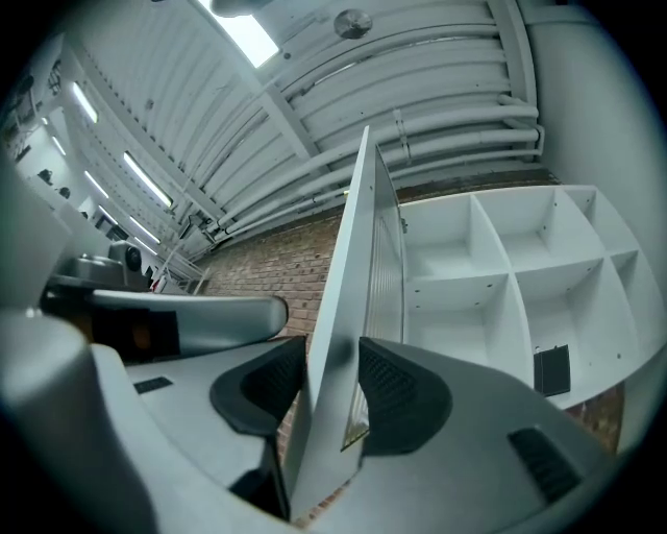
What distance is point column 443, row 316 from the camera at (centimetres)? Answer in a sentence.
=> Relative to the camera, point column 443, row 316 sits at a depth of 46.5 cm.
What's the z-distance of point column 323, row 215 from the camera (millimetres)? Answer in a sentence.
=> Looking through the camera, point column 323, row 215 is about 1386 mm away.
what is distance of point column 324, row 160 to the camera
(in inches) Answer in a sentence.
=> Point column 324, row 160 is at a depth of 39.4 in.
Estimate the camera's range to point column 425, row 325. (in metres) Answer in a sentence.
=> The z-distance from the camera to point column 425, row 325 is 0.479 m.
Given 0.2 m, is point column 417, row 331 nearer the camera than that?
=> Nope
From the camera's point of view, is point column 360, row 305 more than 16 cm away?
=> Nope
